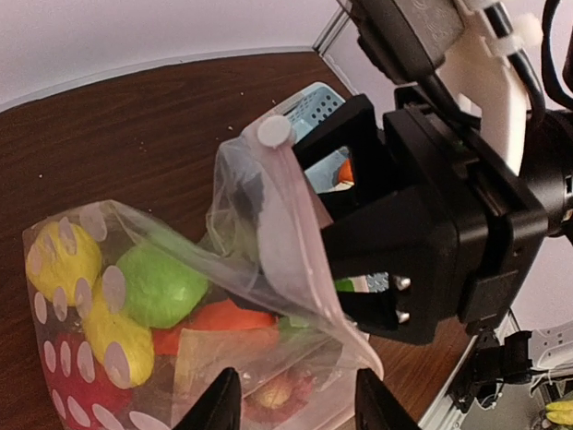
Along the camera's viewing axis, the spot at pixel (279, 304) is 4.1 inches out.
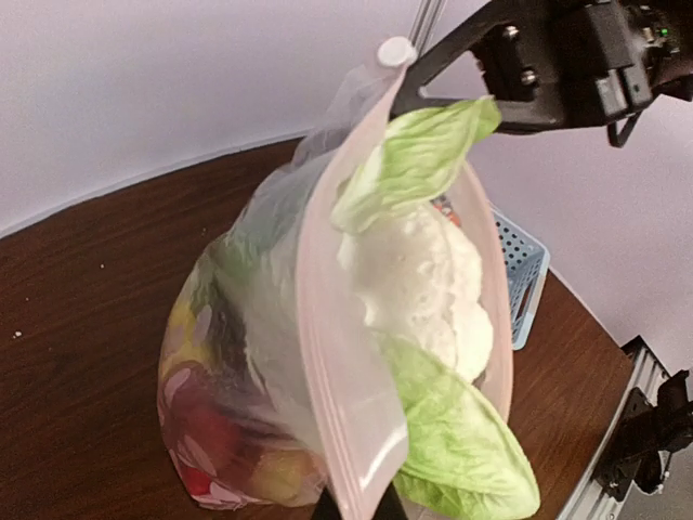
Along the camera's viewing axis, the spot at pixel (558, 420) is 15.8 inches out.
